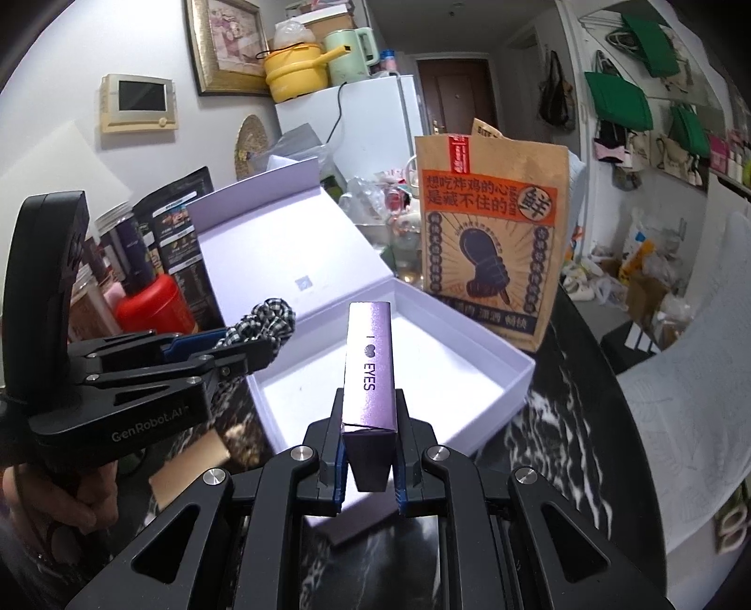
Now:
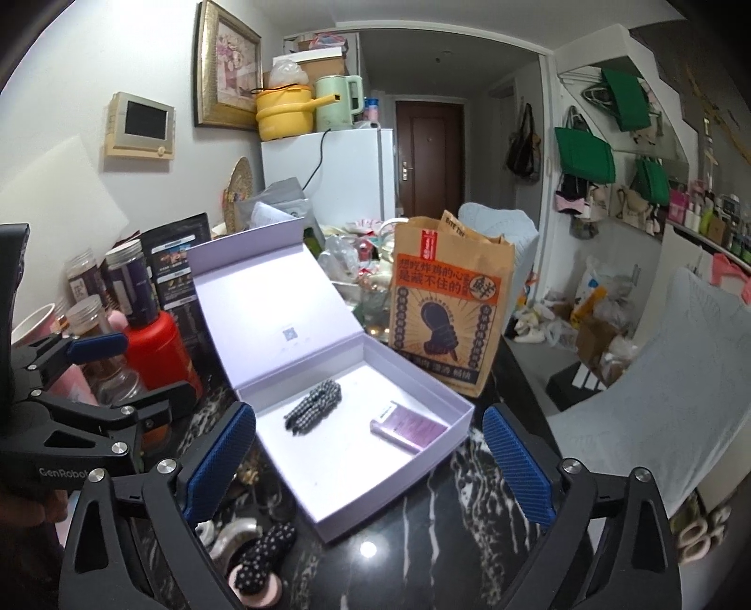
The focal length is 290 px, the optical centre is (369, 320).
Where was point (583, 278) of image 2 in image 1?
[630, 231]
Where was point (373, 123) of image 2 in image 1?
[392, 72]
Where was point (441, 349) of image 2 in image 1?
[488, 290]
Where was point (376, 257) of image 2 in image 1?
[407, 202]
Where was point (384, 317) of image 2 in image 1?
[418, 261]
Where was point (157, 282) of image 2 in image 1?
[160, 245]
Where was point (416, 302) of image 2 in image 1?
[452, 231]
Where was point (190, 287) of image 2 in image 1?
[194, 246]
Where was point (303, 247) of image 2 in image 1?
[321, 191]
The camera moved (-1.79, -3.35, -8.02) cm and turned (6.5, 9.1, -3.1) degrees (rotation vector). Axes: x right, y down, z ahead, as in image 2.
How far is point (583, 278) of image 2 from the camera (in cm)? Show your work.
Same point in image 1: (630, 231)
Lens distortion: too large to triangulate
Depth ≈ 166.1 cm
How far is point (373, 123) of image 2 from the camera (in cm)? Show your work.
Same point in image 1: (392, 72)
Lens distortion: too large to triangulate
Depth ≈ 96.7 cm
